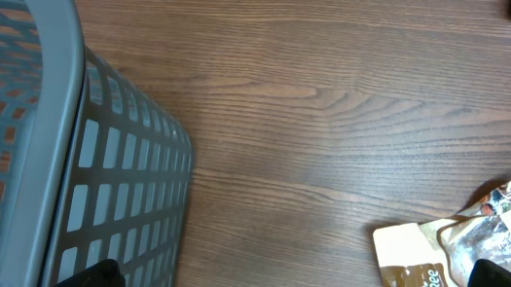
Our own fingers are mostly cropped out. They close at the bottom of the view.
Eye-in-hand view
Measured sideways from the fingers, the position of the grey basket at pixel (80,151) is 102 mm left.
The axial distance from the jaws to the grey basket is 78 mm.
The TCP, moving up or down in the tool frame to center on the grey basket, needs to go 8 mm up.
